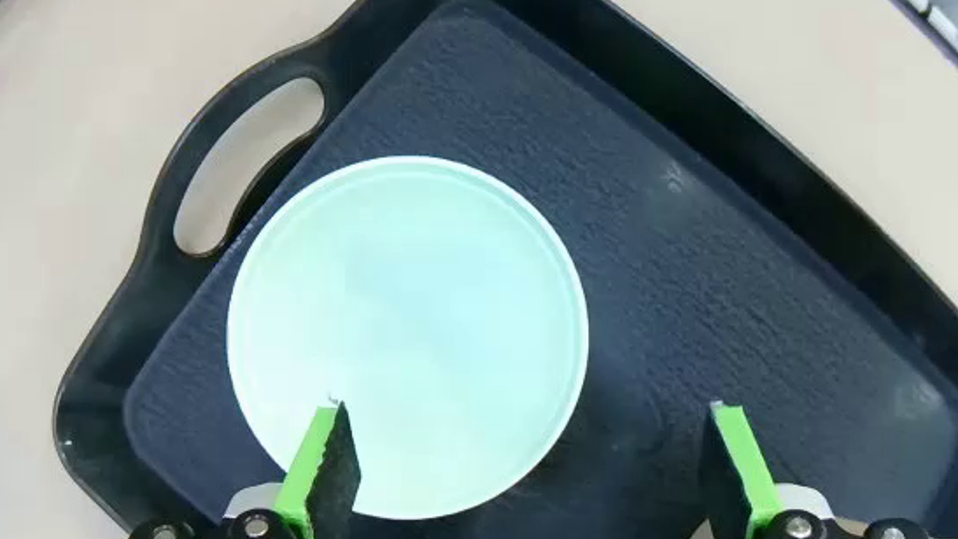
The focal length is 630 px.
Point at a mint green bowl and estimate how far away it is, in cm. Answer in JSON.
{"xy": [410, 294], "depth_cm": 20.0}
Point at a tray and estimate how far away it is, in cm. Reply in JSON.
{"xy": [741, 282], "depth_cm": 26.4}
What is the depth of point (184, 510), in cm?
21.6
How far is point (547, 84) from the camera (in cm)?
26.7
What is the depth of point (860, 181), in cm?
28.4
